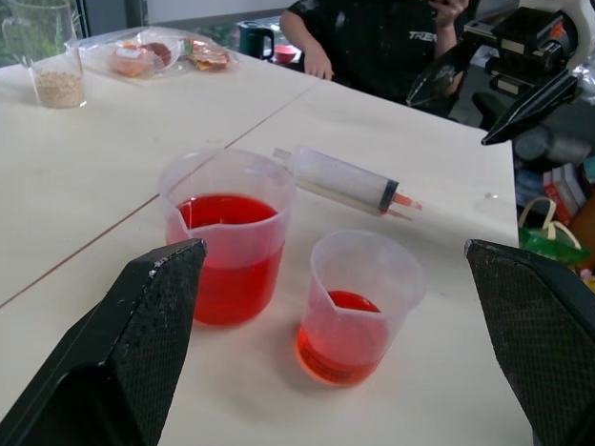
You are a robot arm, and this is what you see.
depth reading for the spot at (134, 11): 95.6cm
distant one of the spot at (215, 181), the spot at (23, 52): the spot at (23, 52)
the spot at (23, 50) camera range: 46.3cm
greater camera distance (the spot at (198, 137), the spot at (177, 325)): the spot at (198, 137)
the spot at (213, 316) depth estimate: 27.6cm
